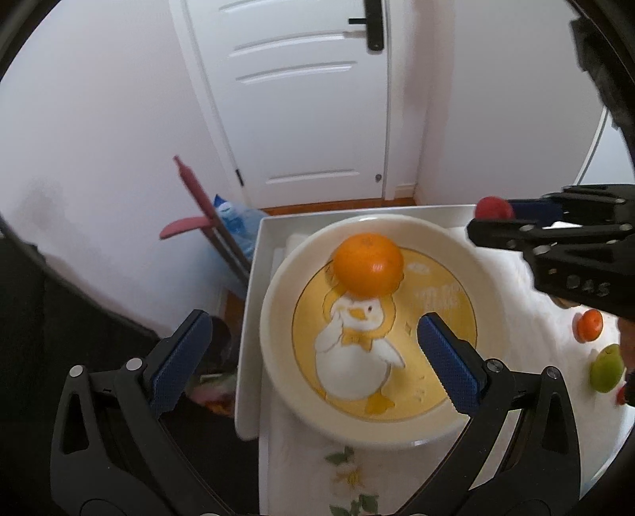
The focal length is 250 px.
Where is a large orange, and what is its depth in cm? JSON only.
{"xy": [368, 264], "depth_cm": 17.9}
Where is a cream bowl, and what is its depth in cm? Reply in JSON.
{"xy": [278, 357], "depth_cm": 15.9}
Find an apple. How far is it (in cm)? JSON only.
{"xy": [493, 207], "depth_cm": 12.6}
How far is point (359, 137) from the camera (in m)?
1.031
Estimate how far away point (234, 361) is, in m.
0.656
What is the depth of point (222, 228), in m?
0.394
